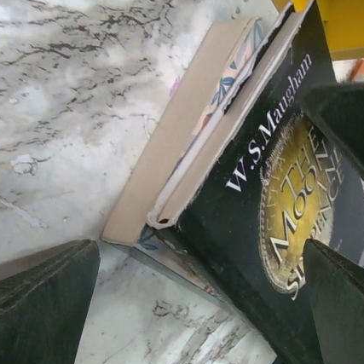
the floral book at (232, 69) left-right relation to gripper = right
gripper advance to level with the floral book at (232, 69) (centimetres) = 7.7
